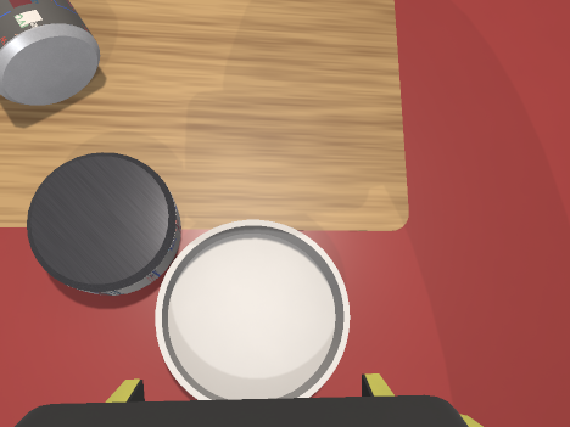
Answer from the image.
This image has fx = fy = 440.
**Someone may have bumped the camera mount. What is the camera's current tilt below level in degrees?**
74

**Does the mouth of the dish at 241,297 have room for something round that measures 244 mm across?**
No.

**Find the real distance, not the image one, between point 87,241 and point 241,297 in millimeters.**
100

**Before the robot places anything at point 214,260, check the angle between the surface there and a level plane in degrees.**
0

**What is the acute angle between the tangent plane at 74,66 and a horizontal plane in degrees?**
90

